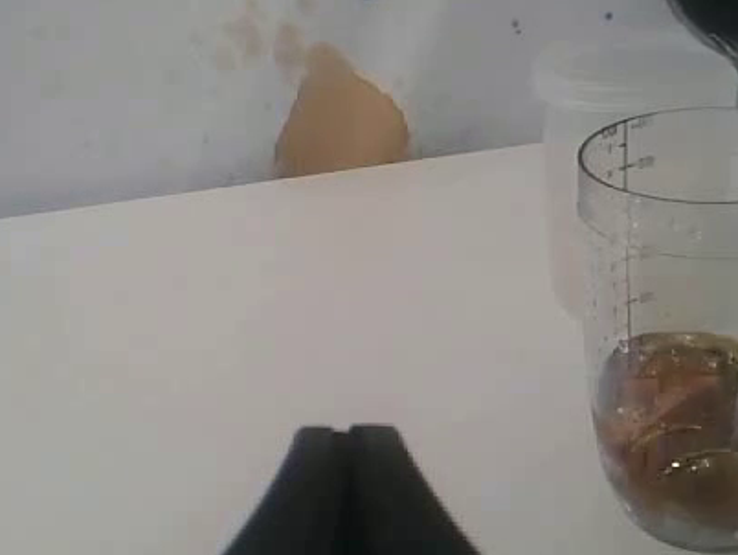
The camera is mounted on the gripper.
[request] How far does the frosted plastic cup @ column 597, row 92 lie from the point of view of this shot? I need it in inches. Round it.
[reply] Around 16 inches.
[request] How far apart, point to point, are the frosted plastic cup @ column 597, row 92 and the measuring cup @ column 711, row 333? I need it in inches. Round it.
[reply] Roughly 6 inches.
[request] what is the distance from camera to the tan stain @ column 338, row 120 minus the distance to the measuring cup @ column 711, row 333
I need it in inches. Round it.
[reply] The tan stain @ column 338, row 120 is 16 inches farther back.
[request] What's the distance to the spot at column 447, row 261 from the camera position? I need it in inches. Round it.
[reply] The camera is 22 inches from the spot at column 447, row 261.
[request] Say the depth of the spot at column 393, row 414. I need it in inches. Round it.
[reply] 17 inches.
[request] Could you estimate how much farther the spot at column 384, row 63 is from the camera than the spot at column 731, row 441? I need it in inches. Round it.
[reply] The spot at column 384, row 63 is 15 inches farther back.
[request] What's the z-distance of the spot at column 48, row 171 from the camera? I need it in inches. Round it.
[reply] The depth is 28 inches.
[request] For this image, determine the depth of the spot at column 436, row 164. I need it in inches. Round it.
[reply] 28 inches, roughly.
